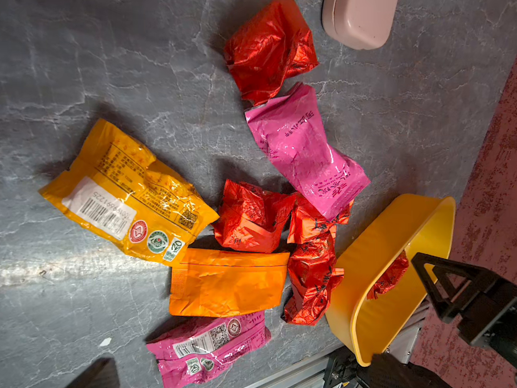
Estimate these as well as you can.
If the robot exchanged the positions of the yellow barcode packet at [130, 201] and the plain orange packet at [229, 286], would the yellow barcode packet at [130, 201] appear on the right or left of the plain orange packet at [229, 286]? Right
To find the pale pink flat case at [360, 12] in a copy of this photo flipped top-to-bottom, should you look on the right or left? Right
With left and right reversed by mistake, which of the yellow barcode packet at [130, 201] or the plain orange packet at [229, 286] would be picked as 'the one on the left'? The plain orange packet
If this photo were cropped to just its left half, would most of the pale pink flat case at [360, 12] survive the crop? No
